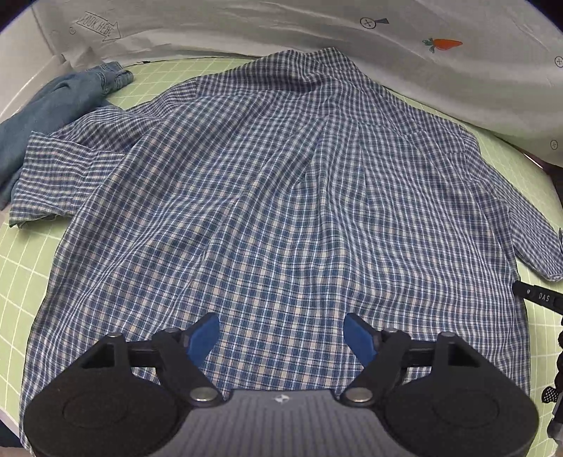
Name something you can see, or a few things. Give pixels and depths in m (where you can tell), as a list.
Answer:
- printed grey sheet (352, 27)
- checked shirt (281, 196): 0.264 m

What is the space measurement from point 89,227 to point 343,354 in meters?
0.257

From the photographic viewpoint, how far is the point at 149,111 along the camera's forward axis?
1.035 ft

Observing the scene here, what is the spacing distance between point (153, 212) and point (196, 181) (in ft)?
0.185

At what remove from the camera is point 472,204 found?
0.281 metres

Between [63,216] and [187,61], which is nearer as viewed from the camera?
[63,216]

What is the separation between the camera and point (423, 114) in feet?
1.182

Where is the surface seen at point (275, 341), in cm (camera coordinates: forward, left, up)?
(19.8, 0.5, -6.6)

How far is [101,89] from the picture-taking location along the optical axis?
0.299 m

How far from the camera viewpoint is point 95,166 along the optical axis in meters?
0.241

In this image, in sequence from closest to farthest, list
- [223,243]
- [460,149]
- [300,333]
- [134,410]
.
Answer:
[134,410] < [300,333] < [223,243] < [460,149]

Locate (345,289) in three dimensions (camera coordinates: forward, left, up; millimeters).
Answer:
(210, -52, -28)

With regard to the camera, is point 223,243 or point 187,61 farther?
point 187,61

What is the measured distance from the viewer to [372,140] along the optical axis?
31.5 centimetres

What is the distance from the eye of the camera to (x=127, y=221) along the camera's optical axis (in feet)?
0.752

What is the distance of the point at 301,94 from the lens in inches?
13.53

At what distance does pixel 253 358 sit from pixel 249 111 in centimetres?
29.7

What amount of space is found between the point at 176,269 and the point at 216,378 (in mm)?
101
